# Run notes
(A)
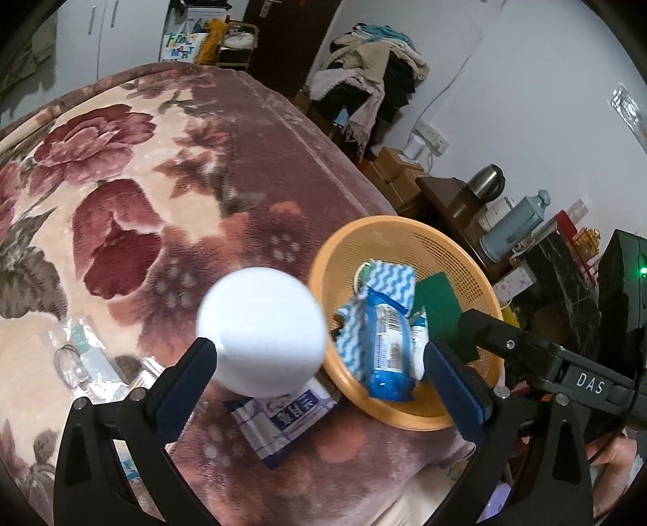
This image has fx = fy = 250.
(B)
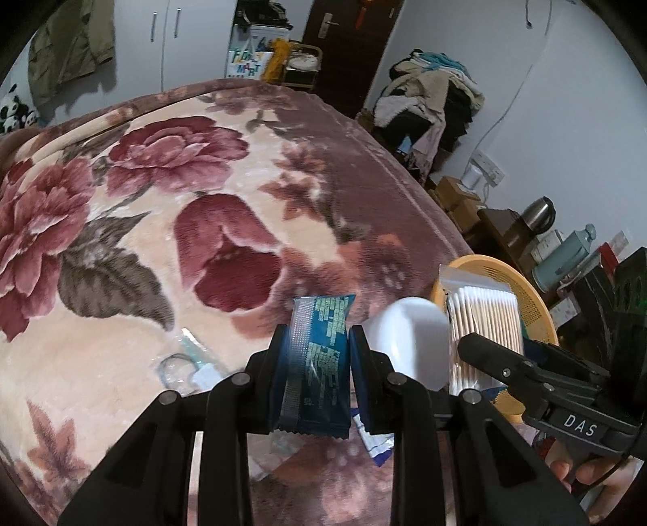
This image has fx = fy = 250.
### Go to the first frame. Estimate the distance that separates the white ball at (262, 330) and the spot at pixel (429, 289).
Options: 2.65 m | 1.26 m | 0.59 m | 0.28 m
0.28 m

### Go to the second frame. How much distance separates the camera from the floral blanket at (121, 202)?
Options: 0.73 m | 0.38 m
0.38 m

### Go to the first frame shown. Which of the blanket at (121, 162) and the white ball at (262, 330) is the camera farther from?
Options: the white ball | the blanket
the blanket

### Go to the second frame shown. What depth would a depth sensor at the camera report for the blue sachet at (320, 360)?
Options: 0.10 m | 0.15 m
0.10 m

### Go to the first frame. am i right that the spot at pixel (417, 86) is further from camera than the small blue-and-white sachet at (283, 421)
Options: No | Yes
Yes

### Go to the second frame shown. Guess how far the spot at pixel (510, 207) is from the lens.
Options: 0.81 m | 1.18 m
1.18 m

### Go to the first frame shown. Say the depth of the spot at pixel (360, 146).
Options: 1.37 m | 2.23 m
1.37 m

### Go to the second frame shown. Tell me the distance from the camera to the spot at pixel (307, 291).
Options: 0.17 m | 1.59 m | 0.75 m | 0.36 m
0.36 m

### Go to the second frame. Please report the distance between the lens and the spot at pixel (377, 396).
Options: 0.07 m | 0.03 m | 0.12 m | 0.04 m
0.07 m

